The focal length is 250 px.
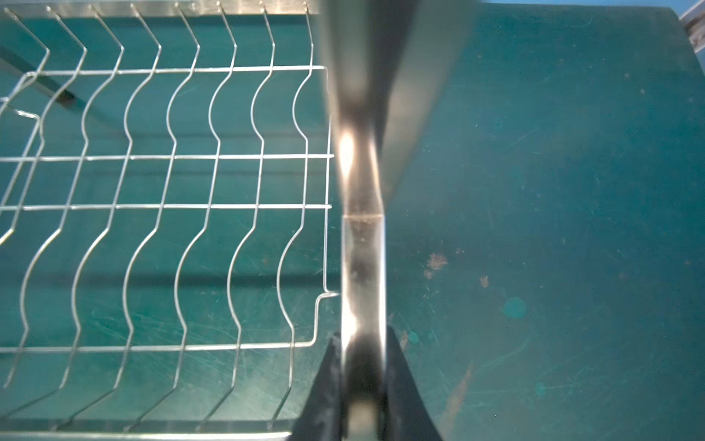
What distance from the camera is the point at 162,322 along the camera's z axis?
7.73 inches

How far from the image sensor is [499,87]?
0.256 meters

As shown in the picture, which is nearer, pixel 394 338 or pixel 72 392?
pixel 394 338

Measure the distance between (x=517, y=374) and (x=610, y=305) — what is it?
0.311 feet

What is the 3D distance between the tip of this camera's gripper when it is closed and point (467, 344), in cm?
14.3

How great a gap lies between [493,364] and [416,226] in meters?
0.113

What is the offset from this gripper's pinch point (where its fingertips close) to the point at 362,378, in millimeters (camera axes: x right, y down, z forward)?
(3, -7, -29)

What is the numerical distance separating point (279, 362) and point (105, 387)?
0.130 metres

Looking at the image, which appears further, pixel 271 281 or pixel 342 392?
pixel 271 281

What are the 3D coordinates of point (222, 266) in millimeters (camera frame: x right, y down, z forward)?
(-109, 50, 206)

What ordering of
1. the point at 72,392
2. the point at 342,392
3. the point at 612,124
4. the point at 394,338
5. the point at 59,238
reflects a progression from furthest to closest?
the point at 612,124 → the point at 59,238 → the point at 72,392 → the point at 394,338 → the point at 342,392

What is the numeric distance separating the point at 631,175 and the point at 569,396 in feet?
0.628

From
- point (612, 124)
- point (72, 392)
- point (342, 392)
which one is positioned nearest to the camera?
point (342, 392)

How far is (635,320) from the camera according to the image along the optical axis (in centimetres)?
19.6

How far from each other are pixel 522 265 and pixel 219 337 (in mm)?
253

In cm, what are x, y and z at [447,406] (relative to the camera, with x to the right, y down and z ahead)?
(6.9, 14.0, 18.2)

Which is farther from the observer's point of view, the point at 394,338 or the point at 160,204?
the point at 160,204

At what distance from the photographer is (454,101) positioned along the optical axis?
0.827 feet

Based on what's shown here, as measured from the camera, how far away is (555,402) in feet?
0.597

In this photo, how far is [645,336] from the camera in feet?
0.634

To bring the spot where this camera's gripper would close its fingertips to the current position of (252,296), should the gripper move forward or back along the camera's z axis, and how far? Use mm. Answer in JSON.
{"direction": "forward", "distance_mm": 107}

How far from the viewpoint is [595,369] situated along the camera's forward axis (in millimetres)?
188

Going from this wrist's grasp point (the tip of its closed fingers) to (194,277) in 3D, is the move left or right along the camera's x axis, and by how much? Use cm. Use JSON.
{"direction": "left", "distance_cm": 13.1}

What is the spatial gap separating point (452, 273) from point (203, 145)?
24.6 centimetres

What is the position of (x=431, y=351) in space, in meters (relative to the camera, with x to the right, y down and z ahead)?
(0.060, 0.108, 0.191)

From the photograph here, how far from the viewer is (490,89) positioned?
25.6 cm

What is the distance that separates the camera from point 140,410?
0.595ft
